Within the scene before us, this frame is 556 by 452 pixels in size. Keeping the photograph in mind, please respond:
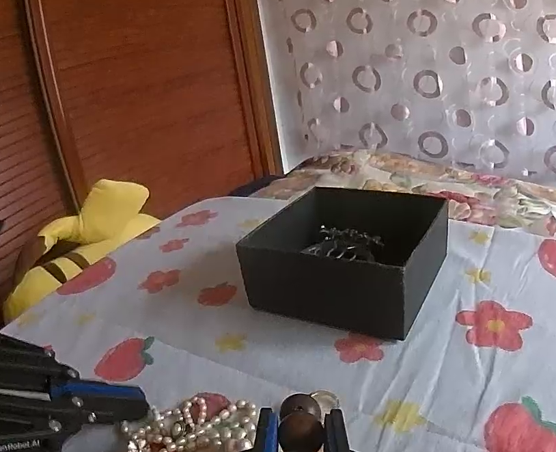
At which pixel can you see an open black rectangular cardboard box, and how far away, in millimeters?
(343, 262), 261 millimeters

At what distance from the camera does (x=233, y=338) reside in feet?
0.979

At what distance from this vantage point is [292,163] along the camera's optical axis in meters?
2.570

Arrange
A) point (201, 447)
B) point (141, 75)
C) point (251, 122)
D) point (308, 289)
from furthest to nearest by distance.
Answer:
point (251, 122) > point (141, 75) > point (308, 289) > point (201, 447)

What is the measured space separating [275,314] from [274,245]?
0.057m

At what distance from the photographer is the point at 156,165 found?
3.718ft

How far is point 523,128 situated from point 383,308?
1954mm

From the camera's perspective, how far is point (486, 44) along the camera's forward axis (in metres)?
1.703

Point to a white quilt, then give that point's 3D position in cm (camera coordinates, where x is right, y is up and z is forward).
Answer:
(541,351), at (17.2, -7.4, 22.7)

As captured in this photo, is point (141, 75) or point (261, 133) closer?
point (141, 75)

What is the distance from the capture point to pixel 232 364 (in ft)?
0.889

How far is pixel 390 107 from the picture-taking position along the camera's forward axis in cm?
211.5

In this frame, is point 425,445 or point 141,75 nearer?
point 425,445

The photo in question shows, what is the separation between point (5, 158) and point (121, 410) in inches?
31.82

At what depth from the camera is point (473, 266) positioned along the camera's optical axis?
1.096 ft

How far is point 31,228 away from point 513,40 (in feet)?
6.614

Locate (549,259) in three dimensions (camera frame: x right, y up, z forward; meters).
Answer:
(0.245, -0.019, 0.325)

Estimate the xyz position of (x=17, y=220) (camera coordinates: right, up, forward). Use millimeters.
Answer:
(-584, 43, 822)

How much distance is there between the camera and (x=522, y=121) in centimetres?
175.6
